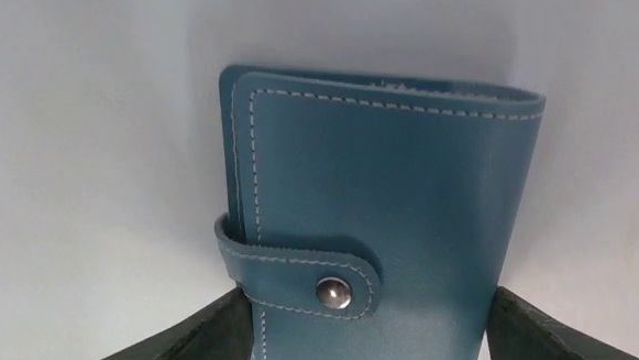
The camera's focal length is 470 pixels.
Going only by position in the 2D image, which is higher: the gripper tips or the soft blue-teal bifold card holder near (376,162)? the soft blue-teal bifold card holder near (376,162)
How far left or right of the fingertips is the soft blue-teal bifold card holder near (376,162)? right: 0.002 m
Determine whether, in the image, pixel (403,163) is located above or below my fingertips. above
